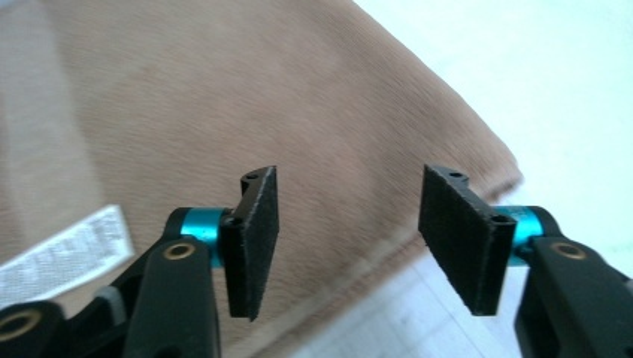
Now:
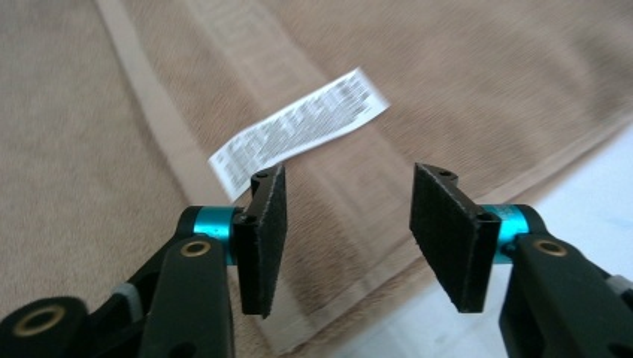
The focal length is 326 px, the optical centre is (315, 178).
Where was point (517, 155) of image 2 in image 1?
[472, 176]
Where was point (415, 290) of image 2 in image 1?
[360, 311]
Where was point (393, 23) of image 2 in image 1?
[362, 39]
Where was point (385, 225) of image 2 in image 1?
[337, 247]
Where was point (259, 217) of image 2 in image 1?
on the gripper
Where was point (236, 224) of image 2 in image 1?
on the gripper
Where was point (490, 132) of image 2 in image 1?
[448, 151]
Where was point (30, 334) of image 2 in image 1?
on the gripper
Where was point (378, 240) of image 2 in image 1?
[328, 262]
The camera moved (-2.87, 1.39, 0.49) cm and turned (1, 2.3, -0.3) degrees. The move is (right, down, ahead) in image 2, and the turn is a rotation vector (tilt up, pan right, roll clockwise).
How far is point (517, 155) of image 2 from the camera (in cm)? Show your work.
Same point in image 1: (472, 176)
Lens distortion: small
Corrected for the turn = (472, 176) rotated by (-1, -2.3, 0.3) degrees = (456, 182)
Disparity in x = 456 - 517 = -61 px
Pixels from centre = 456 - 315 = 141 px
Depth = (focal length · move right - pixels from centre · move ahead) / disparity = (326 · (-2.87) - 141 · 0.49) / (-61) = (-935.62 - 69.09) / (-61) = -1004.71 / (-61) = 16.5 cm
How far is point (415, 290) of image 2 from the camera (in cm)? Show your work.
Same point in image 1: (360, 311)
Lens distortion: small
Corrected for the turn = (360, 311) rotated by (-1, -2.3, 0.3) degrees = (346, 317)
Disparity in x = 346 - 415 = -69 px
Pixels from centre = 346 - 315 = 31 px
Depth = (focal length · move right - pixels from centre · move ahead) / disparity = (326 · (-2.87) - 31 · 0.49) / (-69) = (-935.62 - 15.19) / (-69) = -950.81 / (-69) = 13.8 cm
